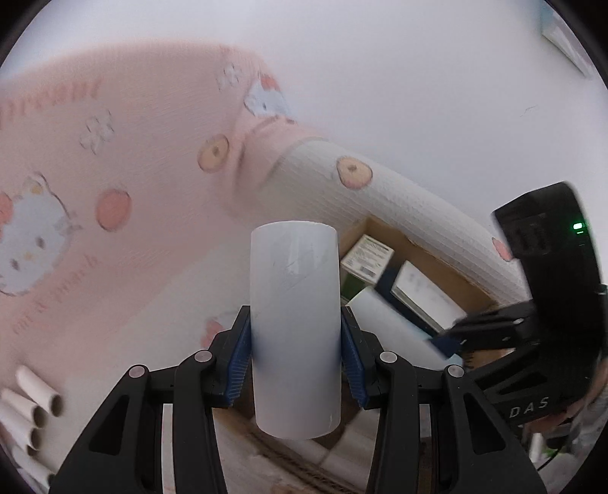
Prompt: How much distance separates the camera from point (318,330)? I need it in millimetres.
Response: Depth: 98 mm.

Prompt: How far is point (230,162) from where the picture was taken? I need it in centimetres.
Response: Depth: 43.2 cm.

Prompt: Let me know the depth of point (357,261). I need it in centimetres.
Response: I'd say 27.7 cm.

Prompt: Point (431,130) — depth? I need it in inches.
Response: 14.4 in, roughly.

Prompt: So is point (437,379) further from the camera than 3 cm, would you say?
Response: yes

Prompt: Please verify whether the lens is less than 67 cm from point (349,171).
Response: yes

